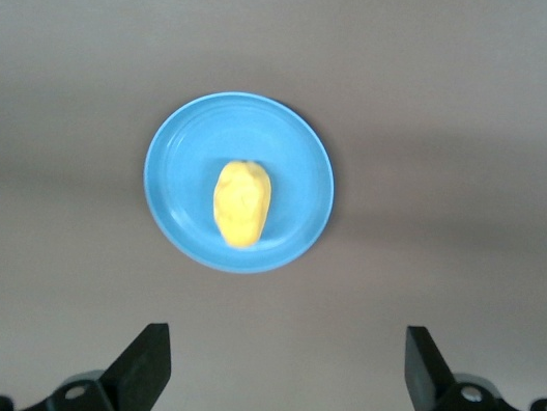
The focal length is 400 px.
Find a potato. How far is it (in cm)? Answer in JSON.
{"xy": [241, 202], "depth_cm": 39.0}
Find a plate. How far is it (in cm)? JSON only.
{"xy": [295, 166], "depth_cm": 42.3}
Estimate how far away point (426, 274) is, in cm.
46.6
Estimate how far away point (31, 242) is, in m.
0.47
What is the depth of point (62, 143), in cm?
42.7
